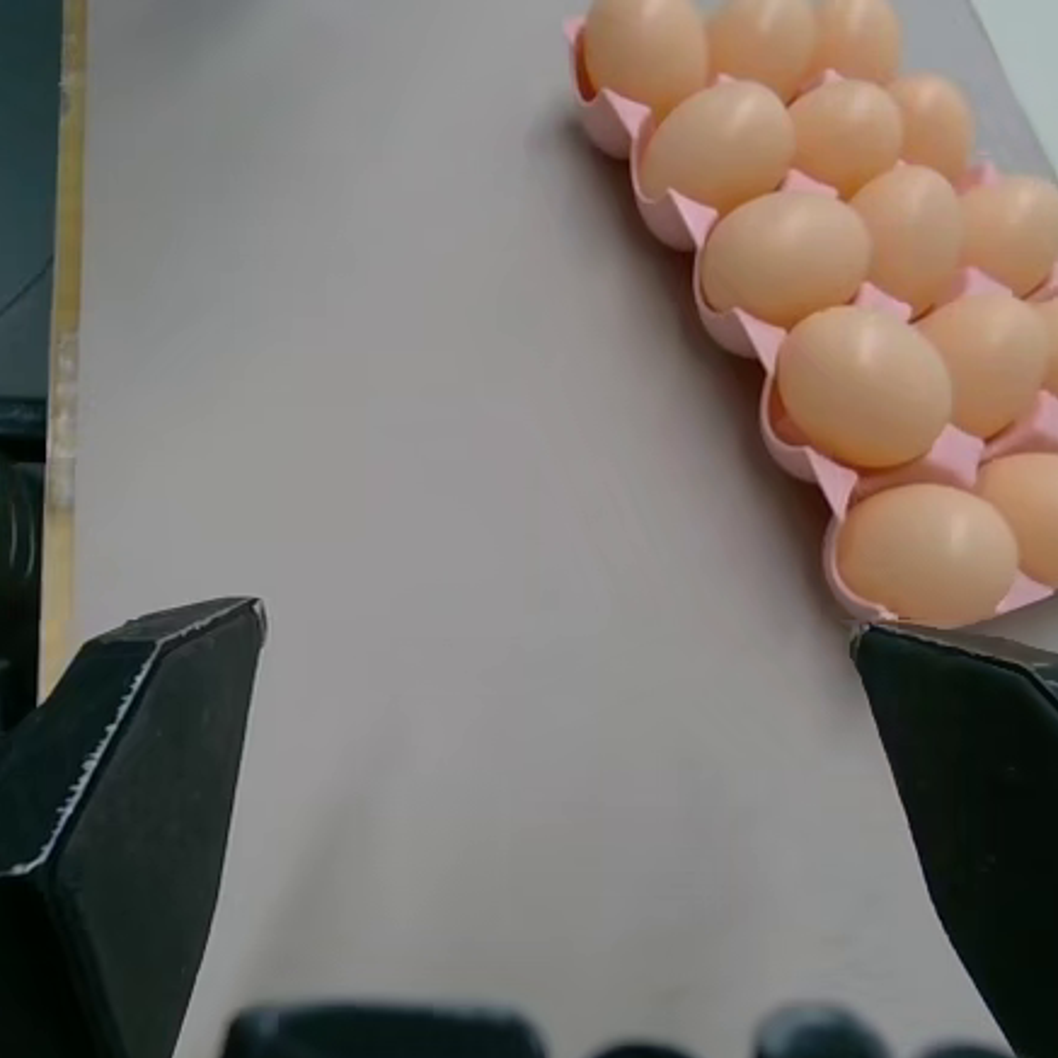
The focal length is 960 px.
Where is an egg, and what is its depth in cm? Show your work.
Location: (923, 550)
Edges: (850, 513), (1008, 592)
Apparent size = sqrt((1008 - 850)^2 + (592 - 513)^2) = 177 px
True size: about 4.3 cm
Distance = focal length * true size / apparent size = 960 * 4.3 / 177 = 23.3 cm
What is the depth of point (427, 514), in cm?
24.9
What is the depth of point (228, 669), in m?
0.094
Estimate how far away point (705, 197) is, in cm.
27.9
